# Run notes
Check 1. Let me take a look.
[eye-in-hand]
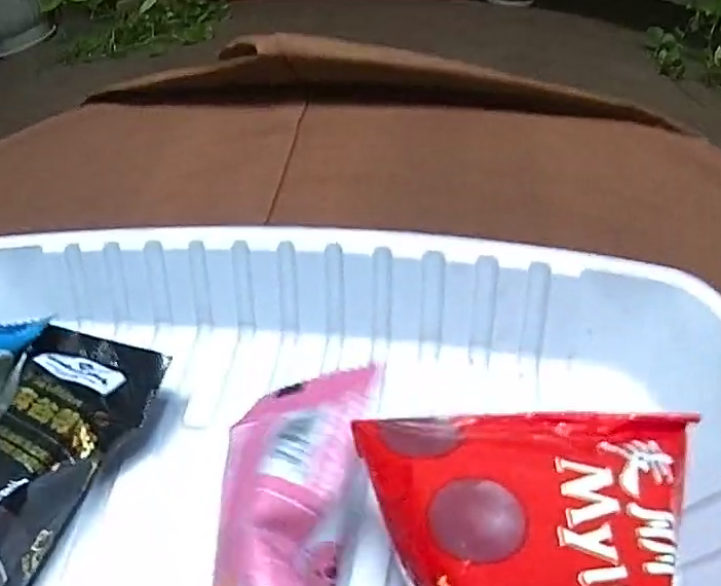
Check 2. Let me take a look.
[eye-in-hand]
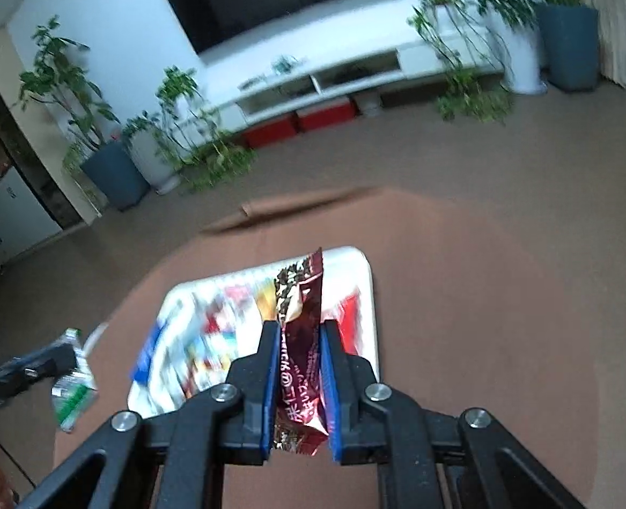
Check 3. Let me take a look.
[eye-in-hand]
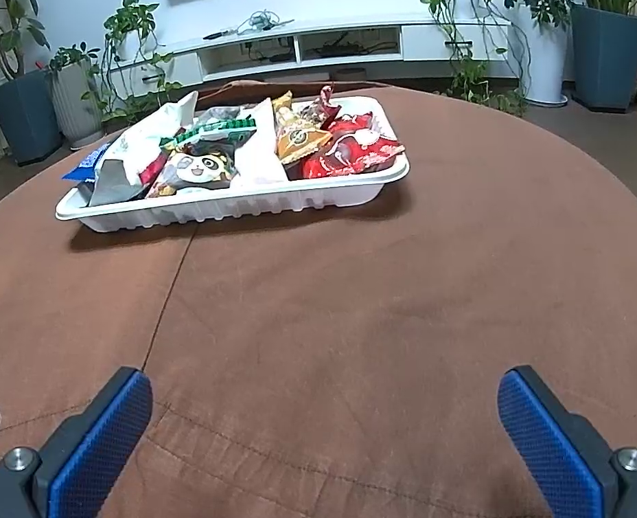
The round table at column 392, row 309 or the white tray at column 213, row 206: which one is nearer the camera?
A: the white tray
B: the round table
B

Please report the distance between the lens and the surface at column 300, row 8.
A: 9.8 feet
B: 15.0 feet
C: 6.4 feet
C

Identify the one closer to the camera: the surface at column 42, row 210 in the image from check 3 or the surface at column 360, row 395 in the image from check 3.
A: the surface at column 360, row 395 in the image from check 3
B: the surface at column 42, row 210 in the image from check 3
A

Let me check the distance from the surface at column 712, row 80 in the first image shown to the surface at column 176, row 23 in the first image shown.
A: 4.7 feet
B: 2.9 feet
A

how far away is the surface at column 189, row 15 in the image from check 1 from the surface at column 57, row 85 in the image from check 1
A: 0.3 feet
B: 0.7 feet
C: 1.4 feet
C

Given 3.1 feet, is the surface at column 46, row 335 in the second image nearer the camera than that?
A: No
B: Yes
A

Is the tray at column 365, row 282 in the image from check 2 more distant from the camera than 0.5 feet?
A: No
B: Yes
B

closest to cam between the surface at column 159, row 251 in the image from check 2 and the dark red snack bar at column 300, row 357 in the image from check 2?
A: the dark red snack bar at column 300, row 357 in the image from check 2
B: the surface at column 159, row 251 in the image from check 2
A

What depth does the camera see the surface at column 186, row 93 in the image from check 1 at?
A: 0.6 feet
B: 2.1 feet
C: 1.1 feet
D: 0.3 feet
C

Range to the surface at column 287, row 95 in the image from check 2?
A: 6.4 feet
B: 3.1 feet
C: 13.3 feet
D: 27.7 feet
A

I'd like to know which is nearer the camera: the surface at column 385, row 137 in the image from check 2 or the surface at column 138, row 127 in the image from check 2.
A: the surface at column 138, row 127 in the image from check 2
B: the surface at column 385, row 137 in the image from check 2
B

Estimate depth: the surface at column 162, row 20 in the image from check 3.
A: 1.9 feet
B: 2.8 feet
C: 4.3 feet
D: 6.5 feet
D

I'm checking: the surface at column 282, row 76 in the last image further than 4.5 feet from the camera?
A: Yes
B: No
A

